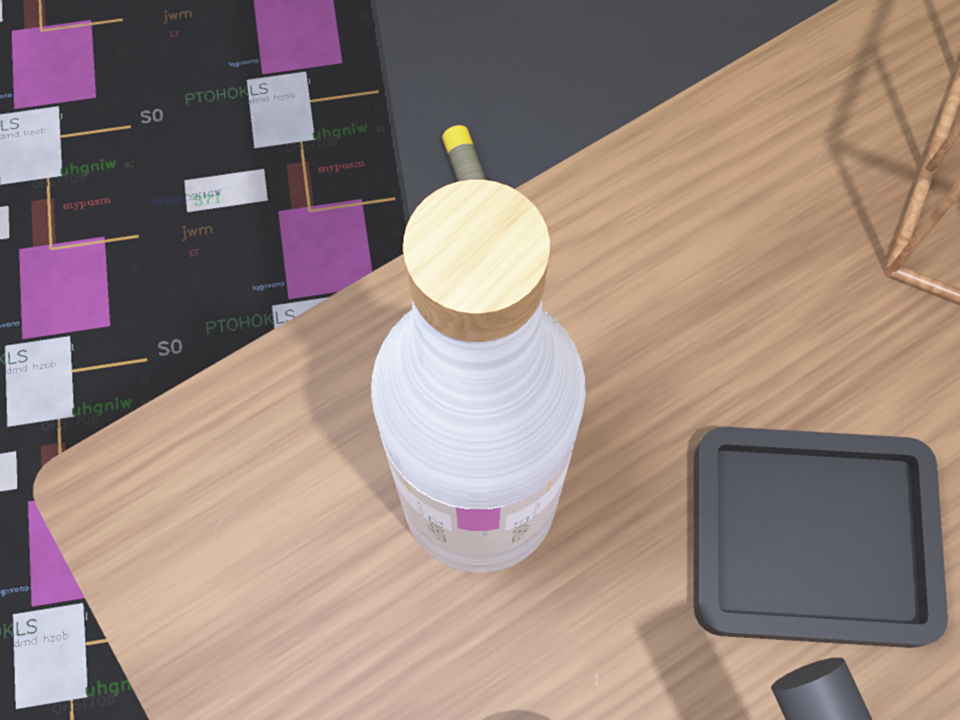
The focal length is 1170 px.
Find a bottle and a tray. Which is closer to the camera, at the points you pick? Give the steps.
Bottle: pixel (478, 381), depth ~ 27.6 cm
Tray: pixel (818, 538), depth ~ 45.0 cm
Comparison: 27.6 < 45.0
Closer to the camera: bottle
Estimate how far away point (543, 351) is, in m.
0.292
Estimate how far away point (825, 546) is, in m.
0.449
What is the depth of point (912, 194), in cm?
49.7
